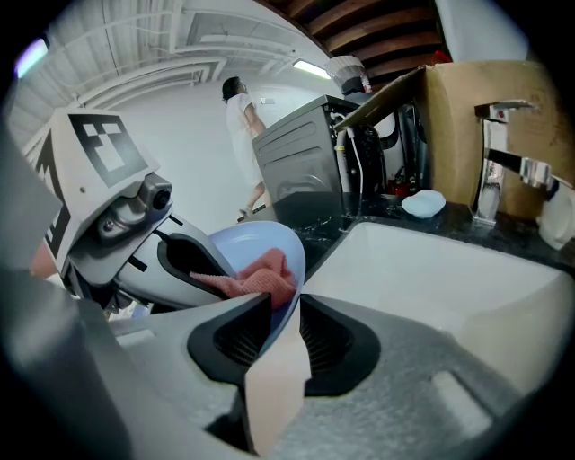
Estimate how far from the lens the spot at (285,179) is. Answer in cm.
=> Roughly 68.3cm from the viewpoint.
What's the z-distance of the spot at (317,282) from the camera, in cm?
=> Looks like 15.5cm.
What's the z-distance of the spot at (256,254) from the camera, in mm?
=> I'd say 220mm.
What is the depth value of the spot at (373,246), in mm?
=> The depth is 175mm.
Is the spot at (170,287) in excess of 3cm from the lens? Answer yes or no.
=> Yes
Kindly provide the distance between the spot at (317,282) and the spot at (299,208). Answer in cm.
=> It comes to 21.7cm.
